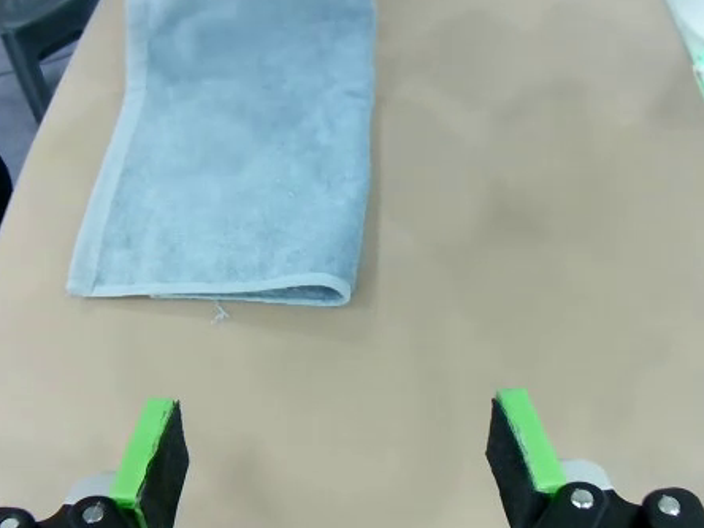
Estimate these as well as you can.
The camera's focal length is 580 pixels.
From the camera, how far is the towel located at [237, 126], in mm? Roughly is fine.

426 mm or so.

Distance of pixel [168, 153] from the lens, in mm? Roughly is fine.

I'd say 415 mm.

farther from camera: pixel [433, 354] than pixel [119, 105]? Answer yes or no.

No.

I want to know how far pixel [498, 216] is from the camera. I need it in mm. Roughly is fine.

That's 399 mm.

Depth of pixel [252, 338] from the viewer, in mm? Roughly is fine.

That's 356 mm.

